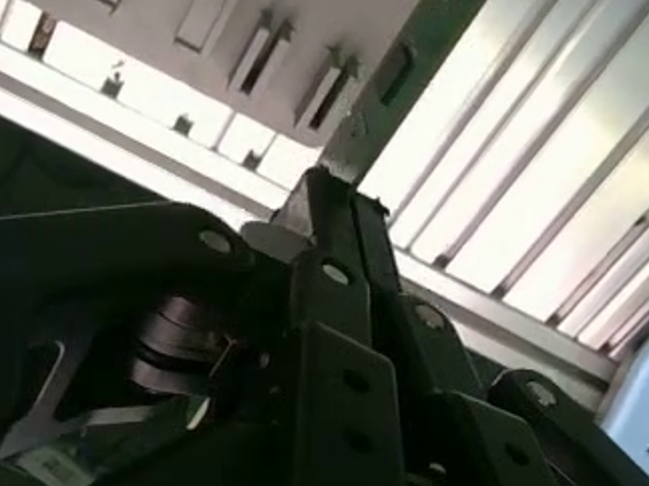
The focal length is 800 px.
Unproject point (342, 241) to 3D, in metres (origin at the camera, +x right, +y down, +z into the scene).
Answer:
(0.003, 0.000, 0.142)

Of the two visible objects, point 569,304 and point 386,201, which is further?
point 569,304

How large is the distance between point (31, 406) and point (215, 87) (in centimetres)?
30.8

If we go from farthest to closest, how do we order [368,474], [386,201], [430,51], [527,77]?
1. [386,201]
2. [527,77]
3. [430,51]
4. [368,474]

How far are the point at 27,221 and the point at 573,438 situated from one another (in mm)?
81

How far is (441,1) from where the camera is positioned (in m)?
0.171

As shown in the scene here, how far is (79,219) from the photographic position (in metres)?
0.103

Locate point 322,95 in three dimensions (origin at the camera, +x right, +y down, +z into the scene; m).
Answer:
(-0.001, -0.067, 0.366)

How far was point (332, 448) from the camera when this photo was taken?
81mm

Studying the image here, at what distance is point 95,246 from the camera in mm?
100

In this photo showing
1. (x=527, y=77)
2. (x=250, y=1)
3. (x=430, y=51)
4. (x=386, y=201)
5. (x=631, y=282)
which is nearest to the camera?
(x=430, y=51)

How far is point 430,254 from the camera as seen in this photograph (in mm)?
445

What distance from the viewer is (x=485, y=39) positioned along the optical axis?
38.5 cm

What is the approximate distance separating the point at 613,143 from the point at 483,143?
2.60 inches

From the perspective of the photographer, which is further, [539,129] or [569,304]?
[569,304]

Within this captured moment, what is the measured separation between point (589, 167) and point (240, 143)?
18.1 centimetres

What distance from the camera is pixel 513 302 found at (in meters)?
0.463

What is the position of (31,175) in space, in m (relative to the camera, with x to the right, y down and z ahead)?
(-0.492, -0.113, 1.313)

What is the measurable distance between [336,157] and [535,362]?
1.122 feet

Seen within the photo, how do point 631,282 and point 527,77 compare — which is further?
point 631,282

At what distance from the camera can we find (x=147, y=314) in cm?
10.8

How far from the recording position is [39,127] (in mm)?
402
